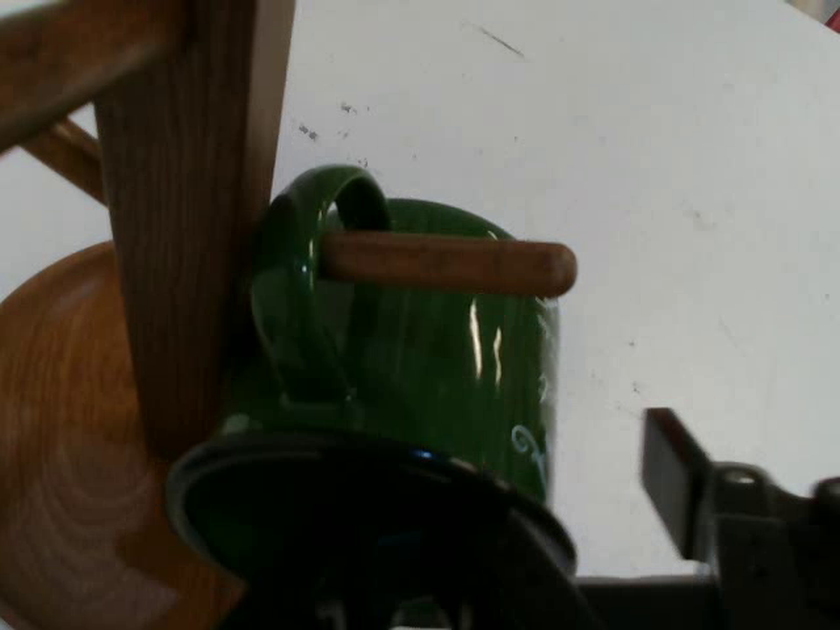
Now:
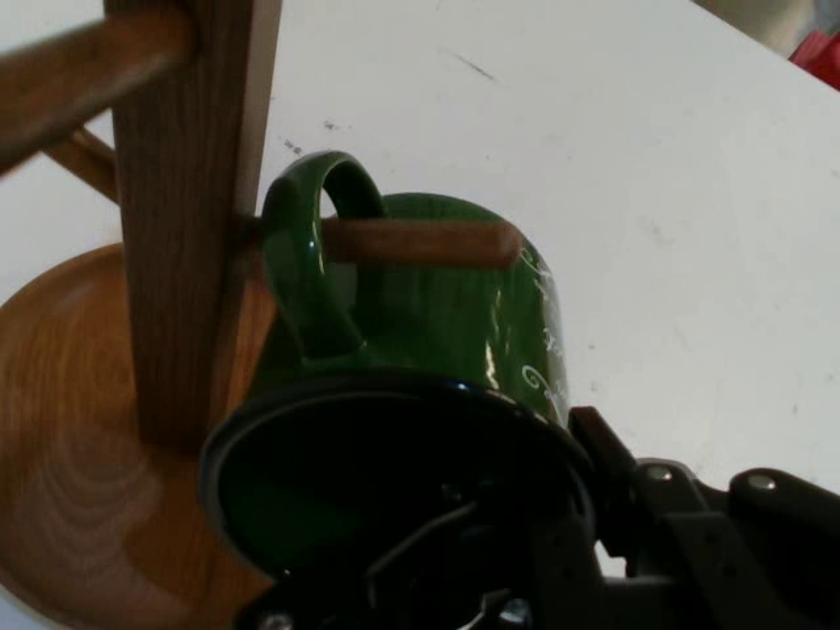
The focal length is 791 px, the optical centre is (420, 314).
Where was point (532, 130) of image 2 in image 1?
[564, 111]
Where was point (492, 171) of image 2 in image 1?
[522, 155]
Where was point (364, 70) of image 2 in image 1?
[385, 46]
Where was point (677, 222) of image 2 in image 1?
[720, 210]
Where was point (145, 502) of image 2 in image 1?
[150, 518]
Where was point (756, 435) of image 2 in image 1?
[805, 442]
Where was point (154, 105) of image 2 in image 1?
[141, 101]
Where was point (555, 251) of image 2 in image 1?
[589, 242]
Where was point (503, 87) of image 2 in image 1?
[533, 64]
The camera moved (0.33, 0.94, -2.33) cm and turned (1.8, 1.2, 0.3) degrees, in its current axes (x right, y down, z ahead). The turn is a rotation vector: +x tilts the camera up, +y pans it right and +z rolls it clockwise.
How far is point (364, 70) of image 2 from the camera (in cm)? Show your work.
In image 1: (385, 46)
Lens distortion: small
With the camera's turn undone = (385, 46) rotated by (-1.8, -1.2, -0.3) degrees = (367, 73)
Disparity in x = 367 − 364 = 3 px, too small to triangulate
Estimated depth ≈ 42.8 cm
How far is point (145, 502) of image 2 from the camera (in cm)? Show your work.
In image 1: (150, 518)
Lens distortion: small
With the camera's turn undone = (150, 518) rotated by (-1.8, -1.2, -0.3) degrees = (130, 548)
Disparity in y = 548 − 502 = 46 px
Pixels from centre = 548 − 314 = 234 px
Depth = (focal length × move down − pixels from centre × move ahead) ÷ disparity = (791 × 0.94 − 234 × (-2.33)) ÷ 46 = (743.54 − (-545.22)) ÷ 46 = 1288.76 ÷ 46 = 28.0 cm
